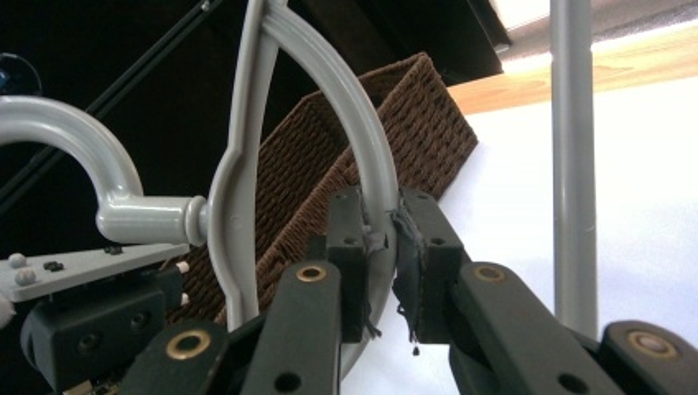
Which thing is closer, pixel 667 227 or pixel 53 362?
pixel 53 362

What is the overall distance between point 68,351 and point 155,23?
3.049 feet

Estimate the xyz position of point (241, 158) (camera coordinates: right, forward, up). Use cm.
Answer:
(-2.6, 8.8, 0.9)

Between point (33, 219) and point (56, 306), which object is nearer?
point (56, 306)

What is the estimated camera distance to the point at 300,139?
537 millimetres

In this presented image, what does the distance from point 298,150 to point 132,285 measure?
1.280 feet

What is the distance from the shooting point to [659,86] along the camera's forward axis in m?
0.282

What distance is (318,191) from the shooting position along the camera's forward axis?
289 millimetres

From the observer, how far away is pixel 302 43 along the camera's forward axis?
3.55 inches

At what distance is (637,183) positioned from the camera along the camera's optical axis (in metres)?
0.243

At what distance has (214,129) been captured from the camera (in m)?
0.918

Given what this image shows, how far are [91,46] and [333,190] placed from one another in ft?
2.699

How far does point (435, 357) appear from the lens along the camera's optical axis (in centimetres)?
25.9

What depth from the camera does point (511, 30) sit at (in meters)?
1.770

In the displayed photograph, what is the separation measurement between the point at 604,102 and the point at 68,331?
1.290ft

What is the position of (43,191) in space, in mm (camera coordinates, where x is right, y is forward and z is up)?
(-713, 831, 12)

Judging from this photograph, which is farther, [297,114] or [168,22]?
[168,22]
